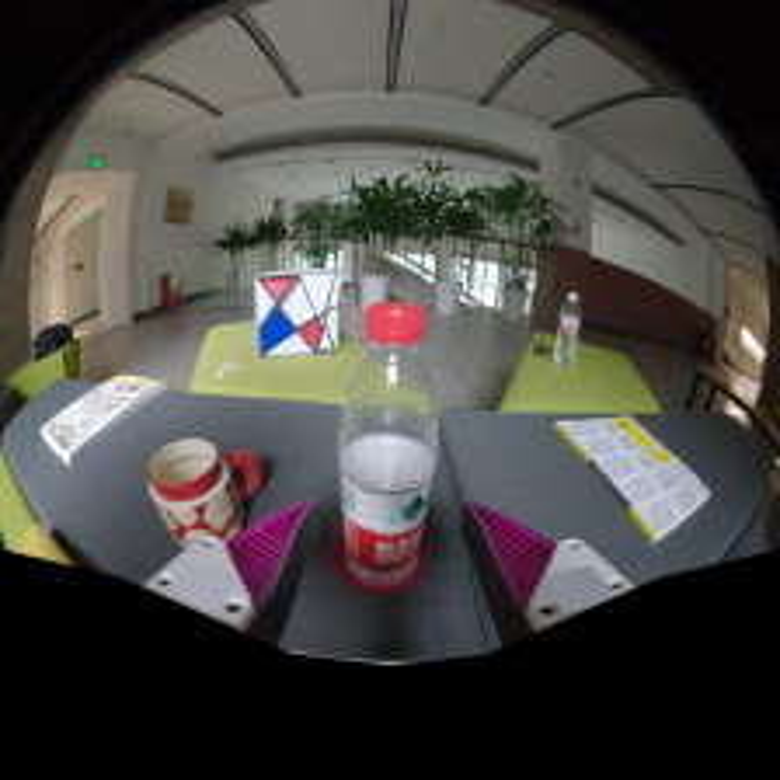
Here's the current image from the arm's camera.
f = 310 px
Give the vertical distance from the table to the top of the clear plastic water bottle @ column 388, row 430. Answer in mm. 228 millimetres
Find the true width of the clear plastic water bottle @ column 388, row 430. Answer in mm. 57 millimetres
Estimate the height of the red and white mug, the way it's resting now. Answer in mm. 89 millimetres
